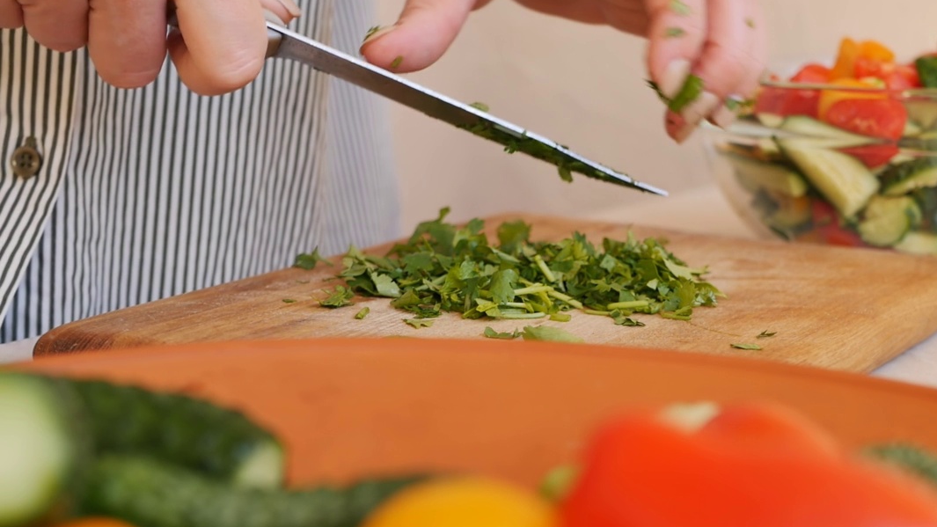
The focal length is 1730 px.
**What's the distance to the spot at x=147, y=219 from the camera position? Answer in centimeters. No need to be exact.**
89 centimeters

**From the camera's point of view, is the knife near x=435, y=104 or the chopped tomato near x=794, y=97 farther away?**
The chopped tomato

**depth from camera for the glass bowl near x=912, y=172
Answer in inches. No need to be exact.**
33 inches

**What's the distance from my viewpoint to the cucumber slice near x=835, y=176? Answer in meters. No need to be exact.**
0.85 meters

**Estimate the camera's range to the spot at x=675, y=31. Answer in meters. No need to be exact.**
0.78 meters

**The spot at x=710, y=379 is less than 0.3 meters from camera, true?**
No

